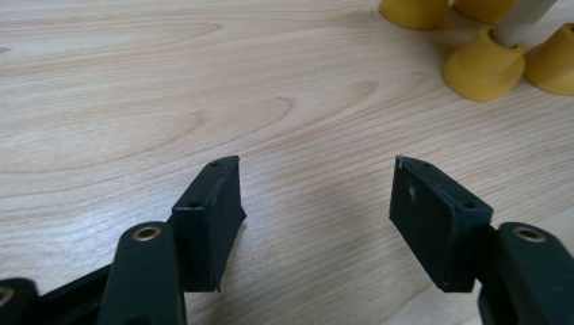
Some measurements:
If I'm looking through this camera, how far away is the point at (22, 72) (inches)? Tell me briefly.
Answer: The camera is separated from the point at (22, 72) by 5.0 in.
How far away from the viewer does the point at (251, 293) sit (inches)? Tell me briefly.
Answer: In this image, the depth of the point at (251, 293) is roughly 3.8 in.
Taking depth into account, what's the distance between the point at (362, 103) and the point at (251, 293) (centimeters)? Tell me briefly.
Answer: From the point at (362, 103) to the point at (251, 293) it is 10.4 cm.
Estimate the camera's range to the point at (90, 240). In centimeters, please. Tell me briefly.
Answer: The z-distance from the camera to the point at (90, 240) is 9.7 cm.
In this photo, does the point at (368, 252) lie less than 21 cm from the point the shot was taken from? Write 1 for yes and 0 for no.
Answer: 1
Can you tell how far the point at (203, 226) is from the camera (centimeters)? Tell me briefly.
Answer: The point at (203, 226) lies at roughly 6.6 cm from the camera.
